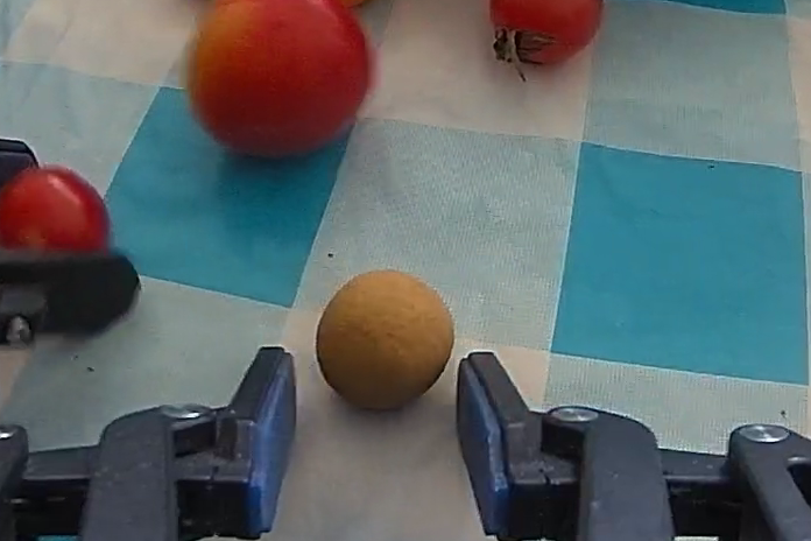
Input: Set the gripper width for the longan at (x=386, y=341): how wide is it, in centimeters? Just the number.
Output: 2.4
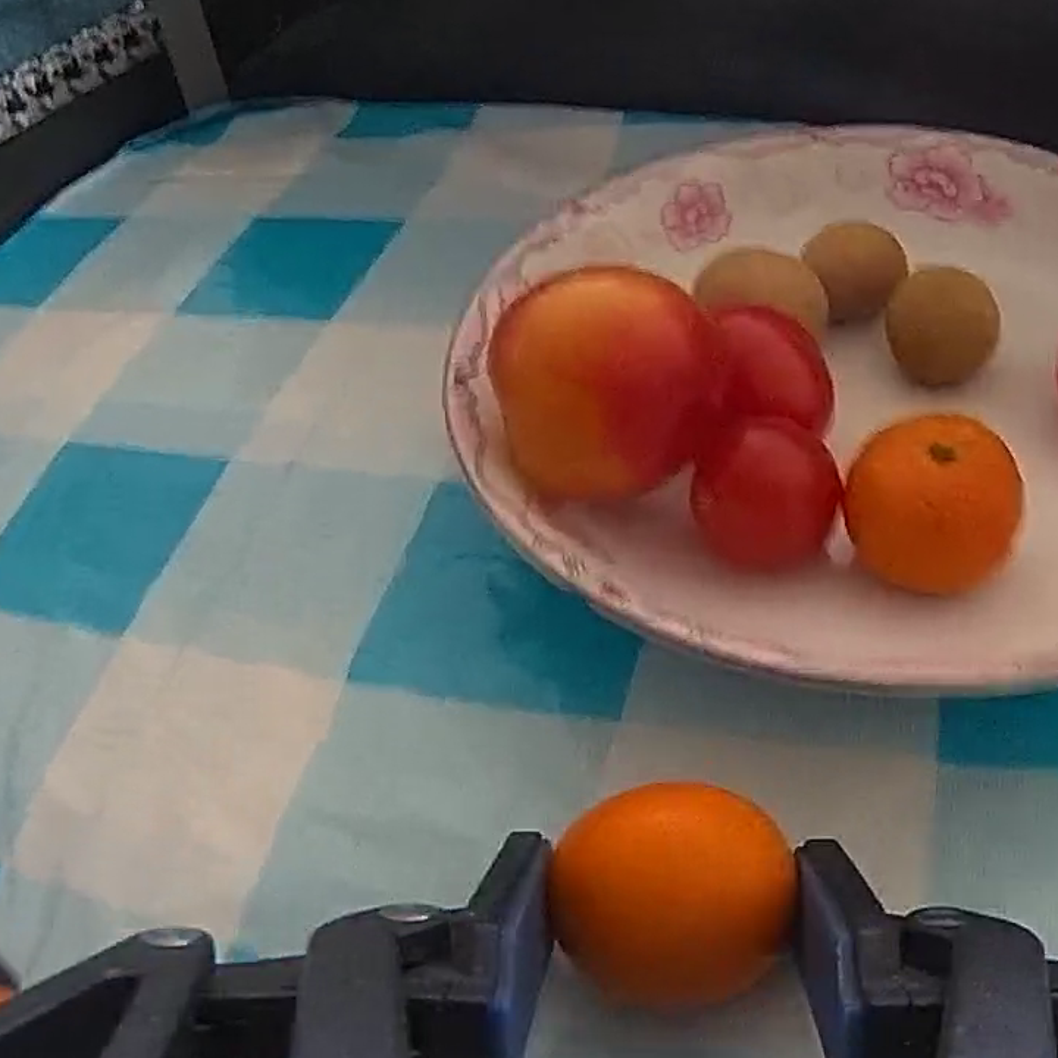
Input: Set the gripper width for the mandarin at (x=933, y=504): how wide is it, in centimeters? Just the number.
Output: 3.2
